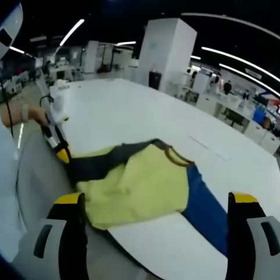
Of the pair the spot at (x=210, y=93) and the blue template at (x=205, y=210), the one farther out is the spot at (x=210, y=93).
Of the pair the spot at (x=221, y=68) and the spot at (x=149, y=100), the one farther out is the spot at (x=221, y=68).
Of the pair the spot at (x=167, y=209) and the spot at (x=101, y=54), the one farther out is the spot at (x=101, y=54).
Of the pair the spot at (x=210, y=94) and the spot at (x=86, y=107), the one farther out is the spot at (x=210, y=94).
